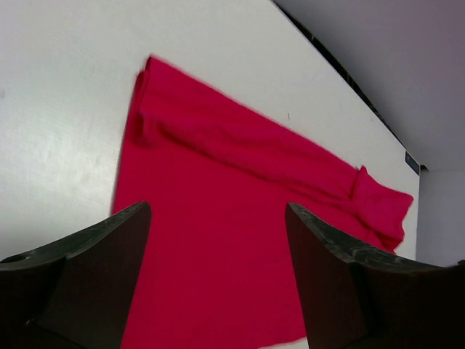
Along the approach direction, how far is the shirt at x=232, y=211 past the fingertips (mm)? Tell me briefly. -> 124 mm along the approach axis.
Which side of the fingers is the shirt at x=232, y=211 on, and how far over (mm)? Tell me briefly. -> Best guess: 12 mm to the right.
